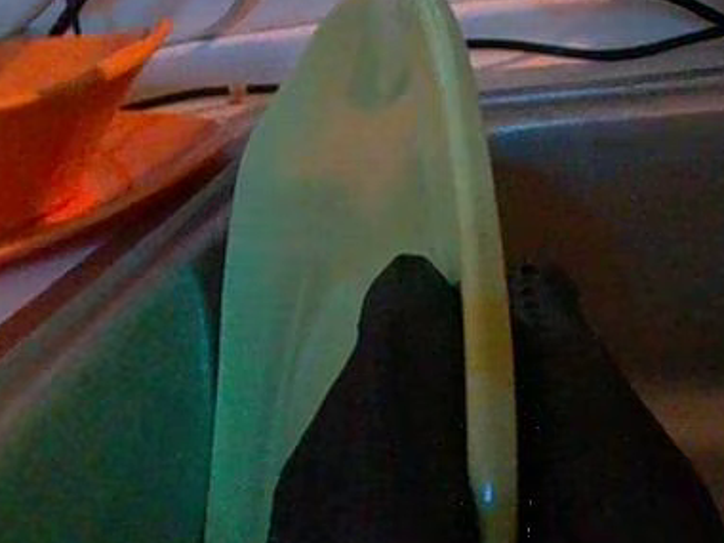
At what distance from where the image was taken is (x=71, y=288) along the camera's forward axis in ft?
0.86

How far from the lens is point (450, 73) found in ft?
0.30

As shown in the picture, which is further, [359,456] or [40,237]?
[40,237]

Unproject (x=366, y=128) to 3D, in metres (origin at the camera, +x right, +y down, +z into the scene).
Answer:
(0.001, -0.029, 0.152)

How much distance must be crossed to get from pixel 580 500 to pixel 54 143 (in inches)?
10.86

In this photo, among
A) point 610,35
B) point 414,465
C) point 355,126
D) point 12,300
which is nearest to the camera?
point 414,465

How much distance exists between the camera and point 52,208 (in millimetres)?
319

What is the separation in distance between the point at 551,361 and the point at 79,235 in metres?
0.26

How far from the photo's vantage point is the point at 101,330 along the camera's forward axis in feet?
0.78

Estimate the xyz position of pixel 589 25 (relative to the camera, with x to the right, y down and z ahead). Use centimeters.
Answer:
(12.5, -13.5, 40.1)

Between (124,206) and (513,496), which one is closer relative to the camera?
(513,496)

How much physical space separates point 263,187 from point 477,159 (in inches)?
5.71

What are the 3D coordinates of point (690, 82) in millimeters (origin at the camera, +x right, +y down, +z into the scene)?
(156, -90, 346)

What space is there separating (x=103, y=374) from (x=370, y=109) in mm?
127

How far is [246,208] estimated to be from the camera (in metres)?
0.23

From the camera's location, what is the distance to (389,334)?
73 millimetres

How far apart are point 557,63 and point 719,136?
108 millimetres

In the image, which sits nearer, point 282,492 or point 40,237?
point 282,492

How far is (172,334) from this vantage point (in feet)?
0.85

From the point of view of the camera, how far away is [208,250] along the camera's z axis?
0.29 m

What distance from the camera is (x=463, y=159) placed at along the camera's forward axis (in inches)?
3.29

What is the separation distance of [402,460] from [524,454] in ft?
0.04

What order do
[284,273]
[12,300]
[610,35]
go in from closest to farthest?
[284,273] → [12,300] → [610,35]
